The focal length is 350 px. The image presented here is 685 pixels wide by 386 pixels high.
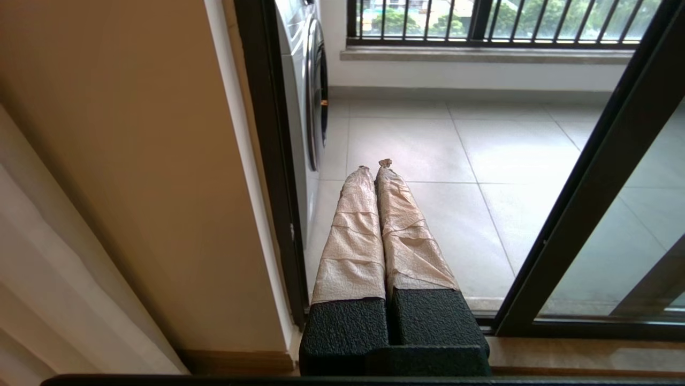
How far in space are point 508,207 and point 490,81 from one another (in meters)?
1.07

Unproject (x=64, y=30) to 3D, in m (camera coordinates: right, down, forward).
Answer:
(-0.330, -0.201, 0.401)

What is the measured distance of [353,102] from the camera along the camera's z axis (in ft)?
7.15

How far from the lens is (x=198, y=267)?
0.71m

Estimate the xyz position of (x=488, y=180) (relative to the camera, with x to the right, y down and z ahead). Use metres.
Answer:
(0.691, -0.094, 1.650)

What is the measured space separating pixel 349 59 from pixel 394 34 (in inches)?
13.71

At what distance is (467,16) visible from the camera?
2.11 m

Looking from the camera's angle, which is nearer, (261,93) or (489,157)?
(261,93)

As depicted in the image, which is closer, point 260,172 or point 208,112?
point 208,112

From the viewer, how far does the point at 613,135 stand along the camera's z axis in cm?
56.0

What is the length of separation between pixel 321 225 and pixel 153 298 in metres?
0.73

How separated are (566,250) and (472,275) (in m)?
0.54

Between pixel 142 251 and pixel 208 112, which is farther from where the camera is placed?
pixel 142 251

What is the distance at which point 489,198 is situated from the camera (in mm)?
1563

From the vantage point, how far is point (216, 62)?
414 millimetres

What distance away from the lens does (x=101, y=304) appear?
675mm

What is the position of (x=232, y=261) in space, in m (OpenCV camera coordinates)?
(-0.224, 0.122, 0.691)

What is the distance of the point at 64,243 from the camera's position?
22.75 inches

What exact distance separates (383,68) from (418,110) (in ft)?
1.14

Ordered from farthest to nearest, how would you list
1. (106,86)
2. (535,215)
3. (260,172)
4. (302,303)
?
(535,215) → (302,303) → (260,172) → (106,86)

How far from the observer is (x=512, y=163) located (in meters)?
1.75

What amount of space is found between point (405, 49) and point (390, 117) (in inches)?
18.28

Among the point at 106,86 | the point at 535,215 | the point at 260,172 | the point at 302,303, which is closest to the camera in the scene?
the point at 106,86
